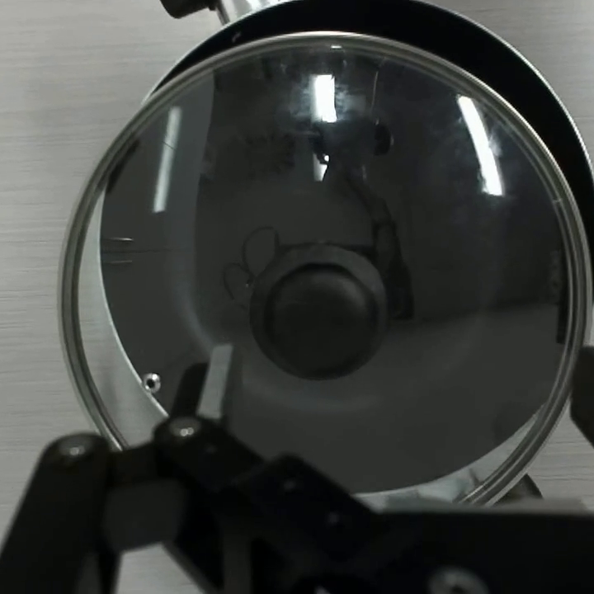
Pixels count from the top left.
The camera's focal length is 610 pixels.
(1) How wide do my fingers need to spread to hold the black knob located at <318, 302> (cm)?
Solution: 6 centimetres
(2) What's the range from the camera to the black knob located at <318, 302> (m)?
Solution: 0.24 metres
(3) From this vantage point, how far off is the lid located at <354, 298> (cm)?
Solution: 24 centimetres
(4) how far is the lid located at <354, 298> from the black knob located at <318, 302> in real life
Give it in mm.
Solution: 14 millimetres
